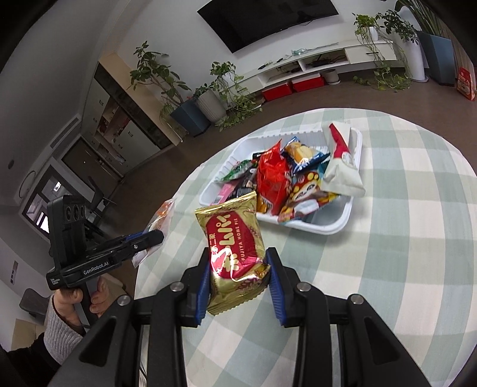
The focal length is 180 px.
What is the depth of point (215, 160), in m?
0.50
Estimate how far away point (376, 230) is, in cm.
16.7
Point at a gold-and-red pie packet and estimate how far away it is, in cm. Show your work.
Position in the image: (234, 253)
Edge pixels: (209, 257), (264, 247)
Size in pixels = sqrt((264 - 209)^2 + (257 - 247)^2) = 56 px
True size: about 3.1 cm
Depth = focal length * true size / size in pixels = 180 * 3.1 / 56 = 10.0 cm
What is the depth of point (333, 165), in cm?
17.8
